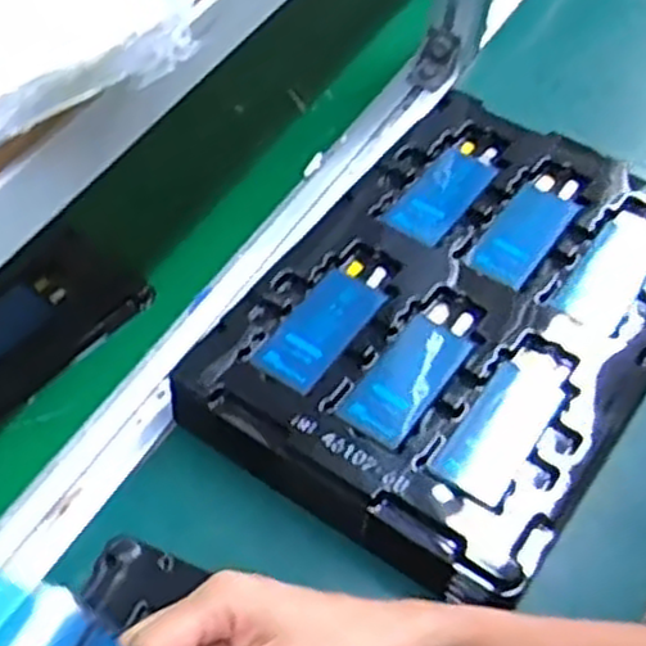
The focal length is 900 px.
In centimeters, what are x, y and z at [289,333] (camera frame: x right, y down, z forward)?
(-2.1, 0.7, 55.6)

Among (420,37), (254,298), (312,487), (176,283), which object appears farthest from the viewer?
(420,37)

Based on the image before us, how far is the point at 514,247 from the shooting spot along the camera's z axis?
2.004 ft

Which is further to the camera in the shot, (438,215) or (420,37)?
(420,37)

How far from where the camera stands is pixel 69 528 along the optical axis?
514 millimetres

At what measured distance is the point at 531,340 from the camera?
558 millimetres

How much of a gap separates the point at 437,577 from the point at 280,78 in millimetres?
435

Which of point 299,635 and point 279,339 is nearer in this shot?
point 299,635

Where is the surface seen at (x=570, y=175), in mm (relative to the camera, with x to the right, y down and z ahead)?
(170, -100, 651)

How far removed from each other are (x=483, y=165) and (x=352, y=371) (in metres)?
0.21

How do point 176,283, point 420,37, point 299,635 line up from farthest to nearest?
point 420,37
point 176,283
point 299,635

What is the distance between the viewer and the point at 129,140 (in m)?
0.46

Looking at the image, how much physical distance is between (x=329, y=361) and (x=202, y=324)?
0.387 ft

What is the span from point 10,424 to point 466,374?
0.29 metres

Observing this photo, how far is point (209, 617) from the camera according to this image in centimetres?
35.1

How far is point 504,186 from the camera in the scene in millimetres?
643

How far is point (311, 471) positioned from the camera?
501 millimetres

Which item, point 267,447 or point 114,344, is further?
point 114,344

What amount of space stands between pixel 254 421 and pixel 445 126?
0.28 m

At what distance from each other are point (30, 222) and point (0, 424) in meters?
0.20

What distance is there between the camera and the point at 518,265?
59.8cm

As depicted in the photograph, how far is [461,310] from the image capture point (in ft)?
1.90

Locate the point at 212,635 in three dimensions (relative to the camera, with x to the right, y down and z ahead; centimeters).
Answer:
(-4.5, 12.6, 35.2)
